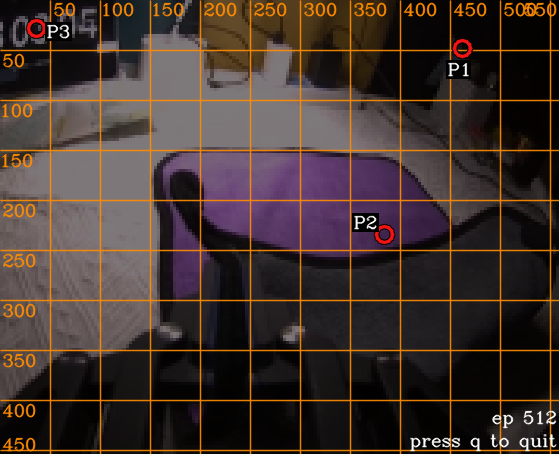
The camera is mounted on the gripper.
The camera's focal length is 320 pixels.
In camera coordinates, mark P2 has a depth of 27.8 cm.
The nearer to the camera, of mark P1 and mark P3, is mark P3.
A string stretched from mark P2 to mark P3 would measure 47.8 cm.
